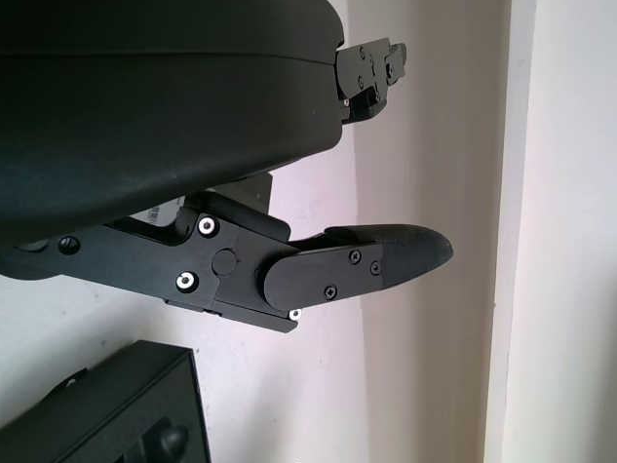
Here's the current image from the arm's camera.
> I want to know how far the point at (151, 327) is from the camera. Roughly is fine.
Looks like 20 cm.
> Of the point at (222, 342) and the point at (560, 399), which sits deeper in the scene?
I think the point at (560, 399).
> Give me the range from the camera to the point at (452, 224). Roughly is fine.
The camera is 44 cm from the point at (452, 224).
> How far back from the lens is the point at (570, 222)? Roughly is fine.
The depth is 40 cm.
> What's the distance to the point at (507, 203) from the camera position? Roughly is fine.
Around 40 cm.
